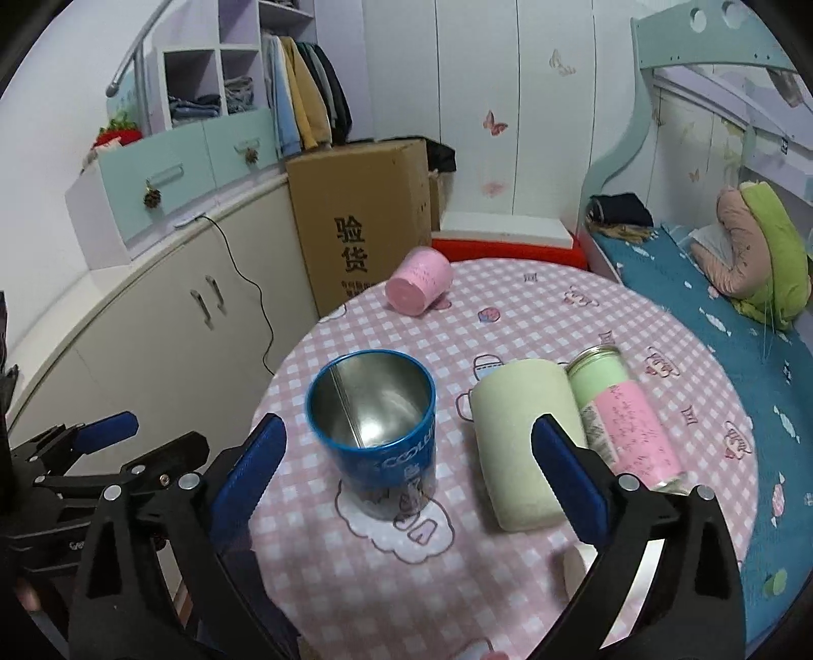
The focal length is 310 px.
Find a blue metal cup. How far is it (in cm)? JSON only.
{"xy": [376, 437], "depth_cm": 14.8}
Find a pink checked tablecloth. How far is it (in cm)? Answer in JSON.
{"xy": [508, 315], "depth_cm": 37.4}
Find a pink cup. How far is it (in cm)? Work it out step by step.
Position in the image: (419, 282)
Edge pixels: (392, 307), (444, 256)
Size in the image = √((444 - 392)² + (307 - 256)²) = 73 px
True size ≈ 9.1 cm
Depth = focal length · true size / size in the image = 310 · 9.1 / 73 = 38.6 cm
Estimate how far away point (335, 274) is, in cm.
118.2
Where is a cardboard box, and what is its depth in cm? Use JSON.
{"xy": [366, 224], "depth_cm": 101.4}
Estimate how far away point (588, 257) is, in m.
1.320
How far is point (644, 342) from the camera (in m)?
0.312
